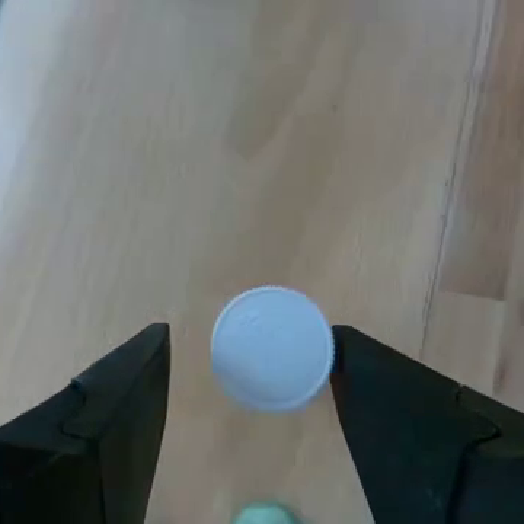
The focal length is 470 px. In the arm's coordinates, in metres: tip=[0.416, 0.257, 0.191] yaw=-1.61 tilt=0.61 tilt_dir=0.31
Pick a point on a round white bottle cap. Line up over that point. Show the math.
Round white bottle cap: at (272, 347)
Where the gripper would land: (259, 347)
Error right in the image: about 0.004 m
Error up in the image: about 0.000 m
Image right, in the arm's axes = (cos(yaw), sin(yaw)) = (cos(-1.61), sin(-1.61)) = (-0.039, -0.999)
Image up, in the arm's axes = (-sin(yaw), cos(yaw)) = (0.999, -0.039)
Move = error right * image right + error up * image up = 0.004 * (-0.039, -0.999) + 0.000 * (0.999, -0.039) = (0.000, -0.004) m
Target = tip + move = (0.416, 0.257) + (0.000, -0.004) = (0.416, 0.253) m
Distance to move = sqrt(0.000^2 + (-0.004)^2) = 0.004 m
Lined up before the move (within 0.02 m)? 0.004 < 0.02, so yes
